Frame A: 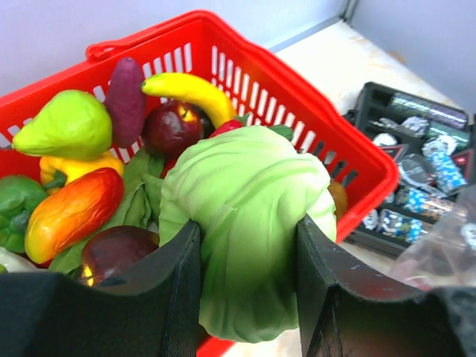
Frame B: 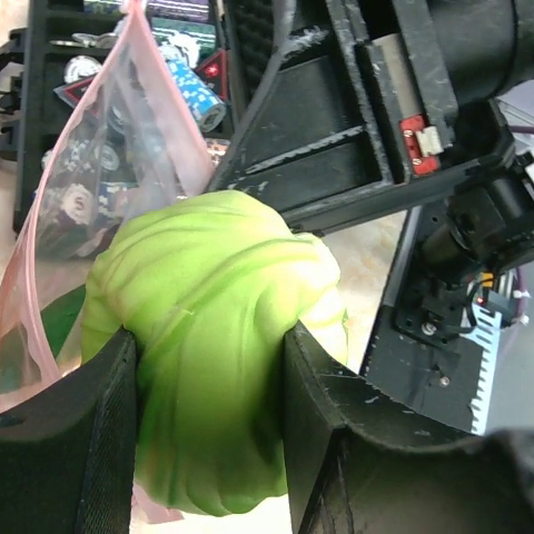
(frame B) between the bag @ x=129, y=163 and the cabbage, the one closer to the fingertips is the cabbage.
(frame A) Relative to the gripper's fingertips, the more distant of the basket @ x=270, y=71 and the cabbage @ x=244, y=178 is the basket.
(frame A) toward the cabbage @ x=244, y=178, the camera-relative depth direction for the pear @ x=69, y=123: closer
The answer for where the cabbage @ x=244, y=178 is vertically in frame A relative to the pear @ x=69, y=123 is down.
